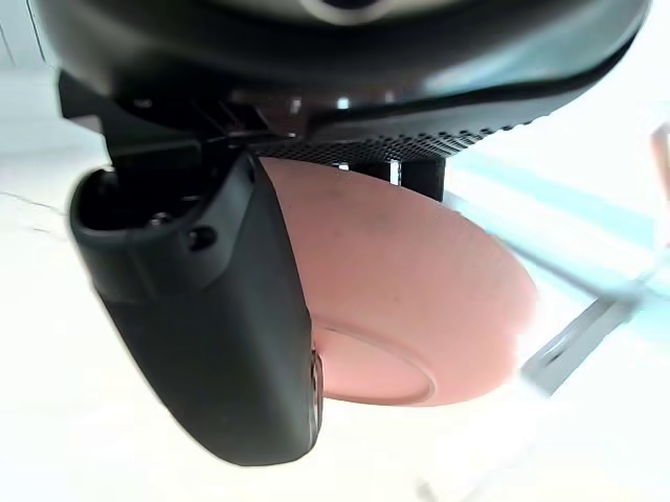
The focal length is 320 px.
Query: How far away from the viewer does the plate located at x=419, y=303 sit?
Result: 3.5in
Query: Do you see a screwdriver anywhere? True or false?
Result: false
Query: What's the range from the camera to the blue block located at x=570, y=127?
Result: blue block not found
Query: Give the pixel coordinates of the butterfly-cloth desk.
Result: no butterfly-cloth desk in view
